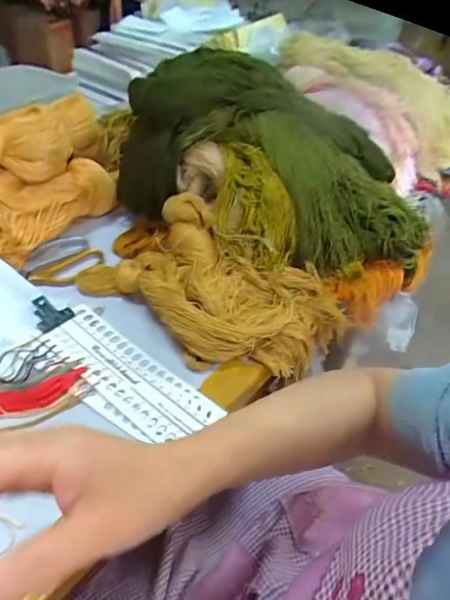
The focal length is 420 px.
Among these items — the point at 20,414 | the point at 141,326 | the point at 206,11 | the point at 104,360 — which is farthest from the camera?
the point at 206,11

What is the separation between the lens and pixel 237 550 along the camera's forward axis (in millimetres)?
490

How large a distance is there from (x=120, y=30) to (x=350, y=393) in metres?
1.107

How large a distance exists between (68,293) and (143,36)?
799 millimetres

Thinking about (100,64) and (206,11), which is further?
(206,11)

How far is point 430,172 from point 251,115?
1.603ft

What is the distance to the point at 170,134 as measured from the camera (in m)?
0.560

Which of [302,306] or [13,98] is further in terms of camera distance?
[13,98]

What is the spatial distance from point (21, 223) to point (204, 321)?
1.004 ft

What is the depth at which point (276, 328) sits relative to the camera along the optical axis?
0.511 m

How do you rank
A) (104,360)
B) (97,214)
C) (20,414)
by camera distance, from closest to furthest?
(20,414) < (104,360) < (97,214)

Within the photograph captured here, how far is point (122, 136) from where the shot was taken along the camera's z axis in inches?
30.70

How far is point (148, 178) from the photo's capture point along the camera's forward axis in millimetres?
632

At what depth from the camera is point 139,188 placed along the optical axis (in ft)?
2.119

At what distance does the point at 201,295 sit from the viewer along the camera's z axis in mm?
507

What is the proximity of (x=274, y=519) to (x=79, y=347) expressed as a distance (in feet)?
1.032

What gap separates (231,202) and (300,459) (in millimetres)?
392

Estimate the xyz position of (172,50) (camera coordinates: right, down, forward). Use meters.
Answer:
(-0.130, -0.619, 1.056)

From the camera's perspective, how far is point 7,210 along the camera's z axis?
591mm

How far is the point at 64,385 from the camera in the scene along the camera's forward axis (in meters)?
0.469

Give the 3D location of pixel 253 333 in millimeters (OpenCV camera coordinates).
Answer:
(34, 39, 498)

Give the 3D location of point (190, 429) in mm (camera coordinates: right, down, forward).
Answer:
(-36, 136, 444)
